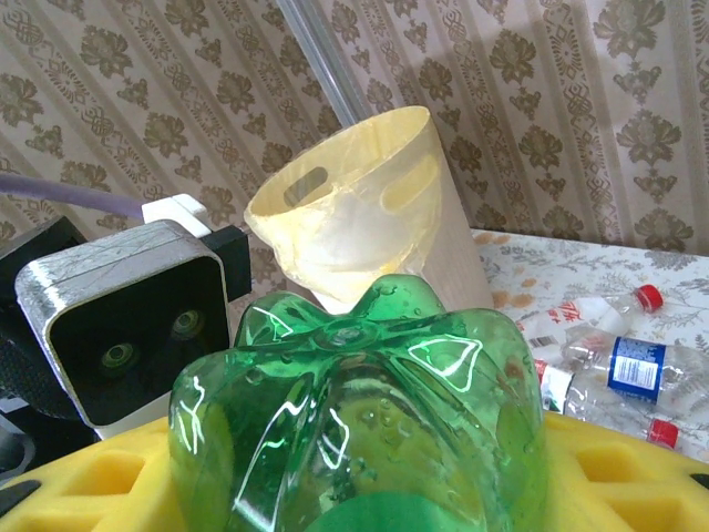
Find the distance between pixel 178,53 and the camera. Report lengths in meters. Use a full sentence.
Measured from the camera, pixel 178,53 is 0.678 meters away.
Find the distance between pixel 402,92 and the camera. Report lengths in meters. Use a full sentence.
Measured from the camera, pixel 402,92 is 0.750 meters away.
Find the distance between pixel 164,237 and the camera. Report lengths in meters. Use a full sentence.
Measured from the camera, pixel 164,237 is 0.114 meters away.
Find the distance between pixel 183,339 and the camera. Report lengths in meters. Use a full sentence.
Measured from the camera, pixel 183,339 is 0.122 meters away.
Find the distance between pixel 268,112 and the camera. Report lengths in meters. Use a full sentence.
Measured from the camera, pixel 268,112 is 0.774 meters away.
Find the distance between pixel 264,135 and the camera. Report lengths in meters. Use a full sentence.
Measured from the camera, pixel 264,135 is 0.776 meters away.
